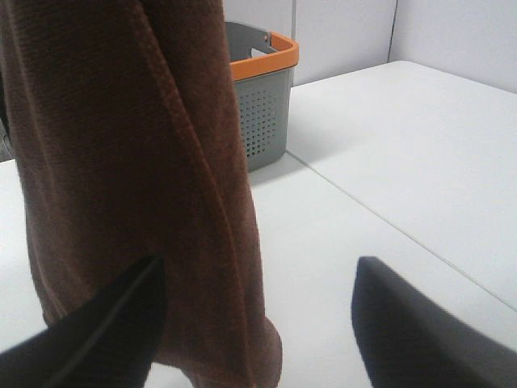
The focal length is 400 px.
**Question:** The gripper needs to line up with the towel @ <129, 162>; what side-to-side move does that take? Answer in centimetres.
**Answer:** Left 3.5 cm.

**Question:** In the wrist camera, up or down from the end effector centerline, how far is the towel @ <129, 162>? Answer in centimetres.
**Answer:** Up 3.8 cm.

